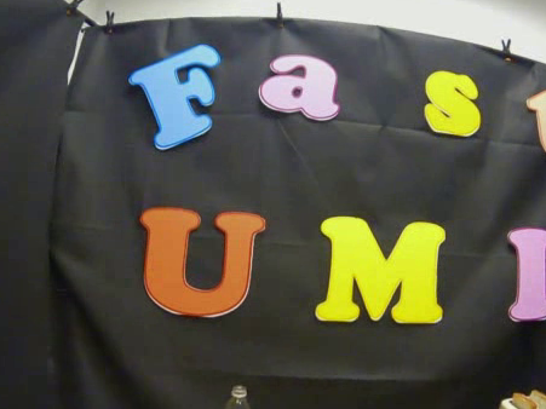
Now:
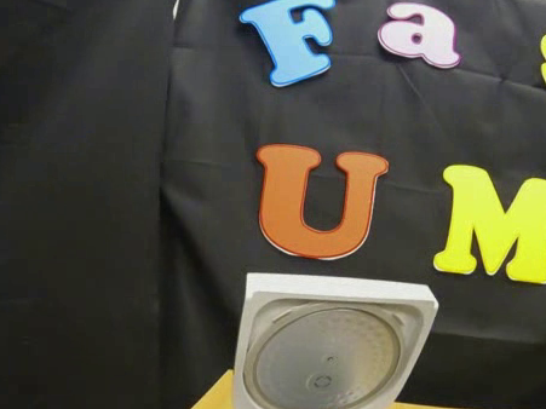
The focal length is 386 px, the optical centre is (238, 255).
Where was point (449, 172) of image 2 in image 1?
[327, 224]
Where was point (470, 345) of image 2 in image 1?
[361, 388]
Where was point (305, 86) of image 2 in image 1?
[187, 148]
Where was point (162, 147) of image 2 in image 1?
[53, 209]
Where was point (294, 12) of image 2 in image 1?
[181, 72]
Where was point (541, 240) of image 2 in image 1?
[427, 281]
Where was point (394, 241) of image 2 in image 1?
[274, 295]
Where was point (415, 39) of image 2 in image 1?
[296, 93]
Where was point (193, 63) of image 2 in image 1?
[83, 127]
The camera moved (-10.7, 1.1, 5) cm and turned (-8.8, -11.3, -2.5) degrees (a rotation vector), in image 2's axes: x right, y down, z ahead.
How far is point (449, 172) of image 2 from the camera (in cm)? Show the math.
In image 1: (327, 224)
Lens distortion: too large to triangulate
Depth ≈ 85.2 cm
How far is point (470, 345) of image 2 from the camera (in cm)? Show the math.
In image 1: (361, 388)
Lens distortion: too large to triangulate
Depth ≈ 85.2 cm
